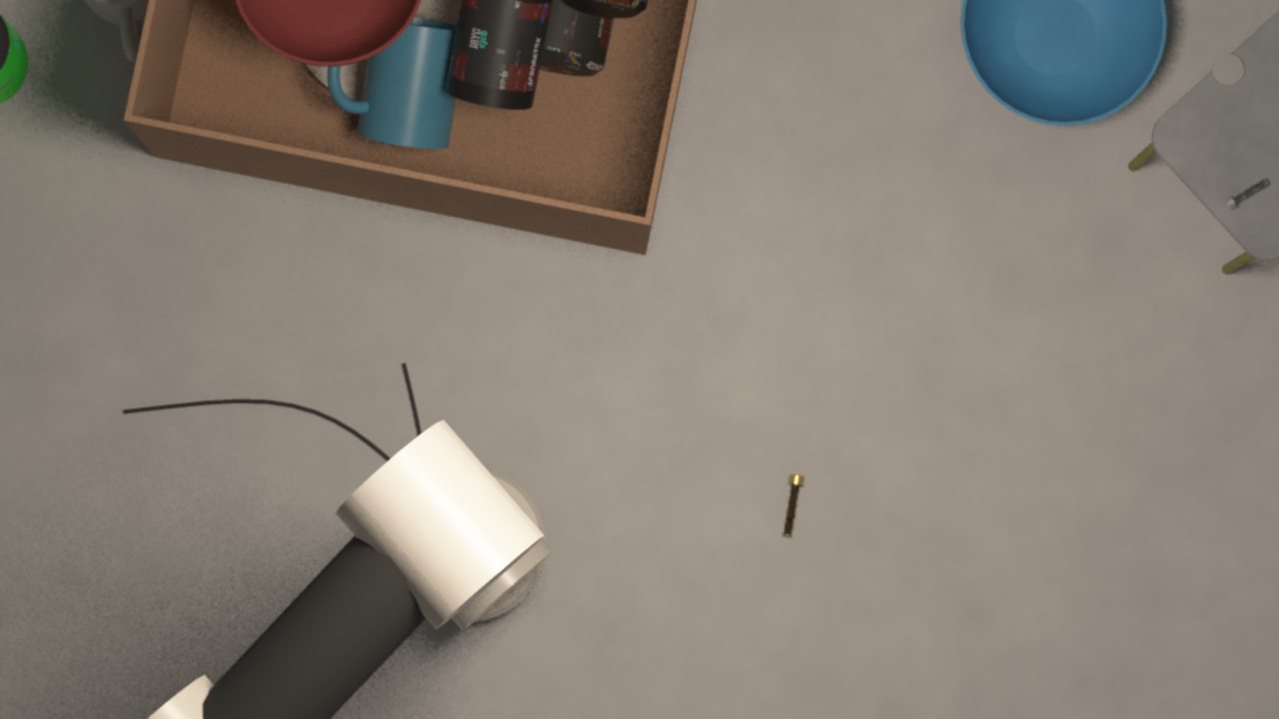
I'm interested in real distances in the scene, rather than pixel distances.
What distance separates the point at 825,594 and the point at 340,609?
671 millimetres

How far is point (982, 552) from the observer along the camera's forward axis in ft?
10.334

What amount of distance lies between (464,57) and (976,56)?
41.6 centimetres

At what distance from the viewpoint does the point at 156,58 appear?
3018 mm

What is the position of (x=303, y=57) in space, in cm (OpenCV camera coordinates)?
(-25.8, -23.2, 303.7)

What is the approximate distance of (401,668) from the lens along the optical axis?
3.137 m

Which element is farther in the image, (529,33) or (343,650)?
(529,33)

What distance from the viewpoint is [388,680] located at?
3136 millimetres

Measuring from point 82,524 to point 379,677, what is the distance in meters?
0.265

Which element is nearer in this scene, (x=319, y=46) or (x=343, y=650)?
(x=343, y=650)

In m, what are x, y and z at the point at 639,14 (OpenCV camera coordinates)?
(0.000, -0.277, 3.176)

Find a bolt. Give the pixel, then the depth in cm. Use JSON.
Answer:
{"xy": [792, 501], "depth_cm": 314.3}

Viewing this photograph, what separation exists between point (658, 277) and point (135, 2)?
0.468 meters

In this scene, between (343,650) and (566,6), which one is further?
(566,6)

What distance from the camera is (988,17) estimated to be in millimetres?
3166

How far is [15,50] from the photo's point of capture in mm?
3094

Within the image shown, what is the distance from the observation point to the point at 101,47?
3171 mm

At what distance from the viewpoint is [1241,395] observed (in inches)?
124.49
